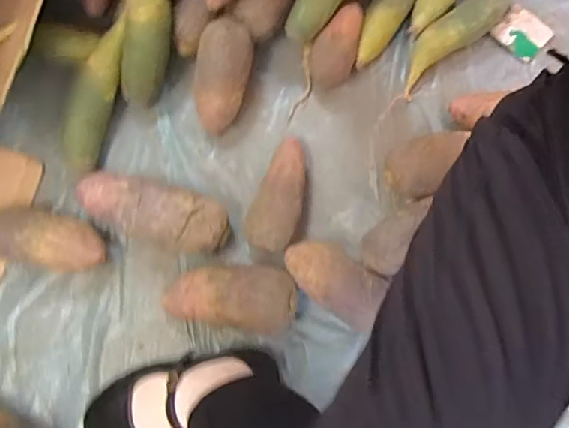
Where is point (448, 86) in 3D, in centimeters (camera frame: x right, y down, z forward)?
(24.1, -18.6, 72.3)

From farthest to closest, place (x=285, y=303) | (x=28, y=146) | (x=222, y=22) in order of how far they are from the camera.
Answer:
(x=28, y=146) → (x=222, y=22) → (x=285, y=303)

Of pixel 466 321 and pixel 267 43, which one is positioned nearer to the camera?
pixel 466 321

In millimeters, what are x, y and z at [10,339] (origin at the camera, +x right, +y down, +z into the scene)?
(-357, 163, 658)

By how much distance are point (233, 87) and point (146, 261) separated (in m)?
0.26

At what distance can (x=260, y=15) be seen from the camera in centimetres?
68.4

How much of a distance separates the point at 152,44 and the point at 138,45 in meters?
0.02

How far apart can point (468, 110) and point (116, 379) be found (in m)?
0.58

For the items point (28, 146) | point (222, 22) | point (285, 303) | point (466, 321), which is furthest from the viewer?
point (28, 146)

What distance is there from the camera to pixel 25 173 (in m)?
0.71

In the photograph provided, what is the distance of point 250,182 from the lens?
0.70 meters

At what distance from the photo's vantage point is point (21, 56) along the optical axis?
63.3 cm

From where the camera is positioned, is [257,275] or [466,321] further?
[257,275]

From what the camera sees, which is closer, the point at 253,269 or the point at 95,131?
the point at 253,269

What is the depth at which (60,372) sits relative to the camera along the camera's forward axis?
25.22 inches

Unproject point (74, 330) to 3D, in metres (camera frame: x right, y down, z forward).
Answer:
(-0.275, 0.154, 0.659)

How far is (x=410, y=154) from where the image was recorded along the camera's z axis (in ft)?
2.02

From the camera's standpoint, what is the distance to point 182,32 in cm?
68.8

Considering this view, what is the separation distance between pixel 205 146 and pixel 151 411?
14.05 inches

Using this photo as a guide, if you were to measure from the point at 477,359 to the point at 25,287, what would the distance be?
0.60 m

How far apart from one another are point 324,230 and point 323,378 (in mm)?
196

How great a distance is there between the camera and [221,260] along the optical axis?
2.225 ft

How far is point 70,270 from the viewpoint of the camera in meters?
0.66
